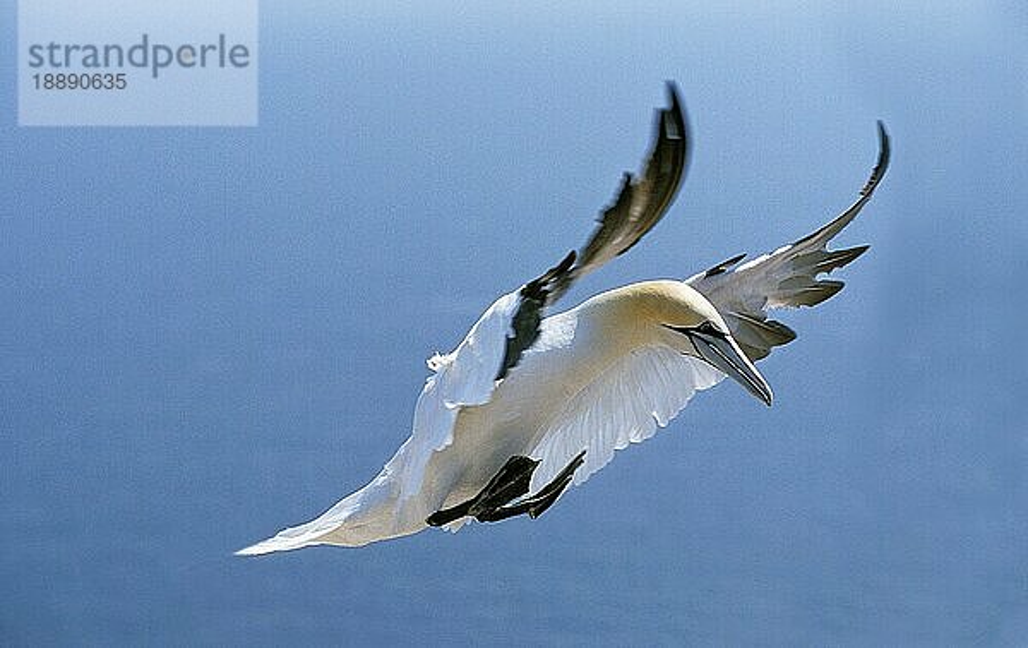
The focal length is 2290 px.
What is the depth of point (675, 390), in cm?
309.9
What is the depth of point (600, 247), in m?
2.549
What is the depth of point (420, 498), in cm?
280.7
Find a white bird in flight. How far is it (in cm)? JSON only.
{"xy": [583, 367], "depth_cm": 271.9}
